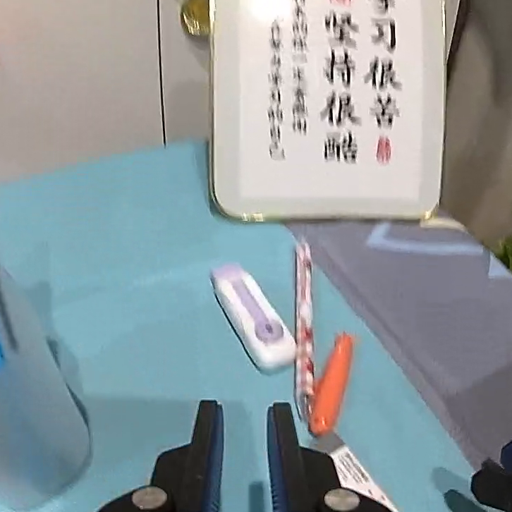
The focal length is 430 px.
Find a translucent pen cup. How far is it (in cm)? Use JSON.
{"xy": [17, 436], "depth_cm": 14.2}
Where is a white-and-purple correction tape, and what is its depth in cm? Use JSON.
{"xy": [252, 315], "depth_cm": 24.7}
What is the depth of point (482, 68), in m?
0.679
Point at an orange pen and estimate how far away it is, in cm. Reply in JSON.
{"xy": [334, 382], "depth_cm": 22.3}
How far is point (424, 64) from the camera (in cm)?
29.2
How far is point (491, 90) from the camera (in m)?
0.692
